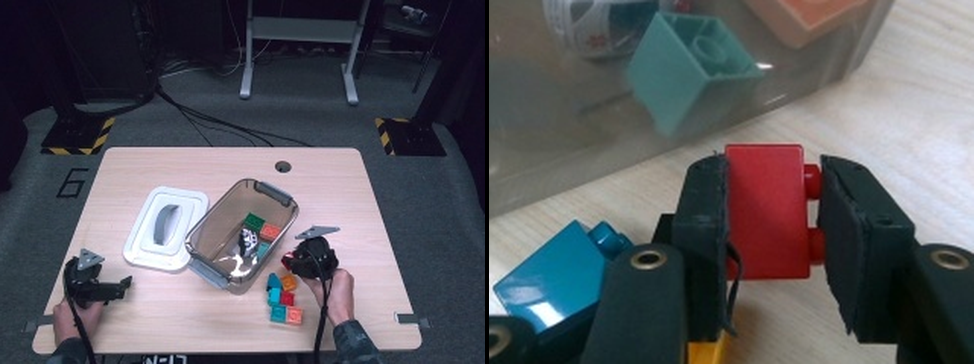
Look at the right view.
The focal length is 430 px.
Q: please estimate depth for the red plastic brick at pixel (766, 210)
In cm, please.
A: about 9.8 centimeters
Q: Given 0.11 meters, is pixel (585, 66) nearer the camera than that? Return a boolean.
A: false
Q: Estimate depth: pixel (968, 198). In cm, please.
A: about 14.8 centimeters
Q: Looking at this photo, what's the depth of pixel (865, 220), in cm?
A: about 7.6 centimeters
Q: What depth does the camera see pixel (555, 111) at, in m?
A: about 0.173 meters
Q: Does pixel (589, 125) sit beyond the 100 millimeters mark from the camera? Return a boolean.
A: true
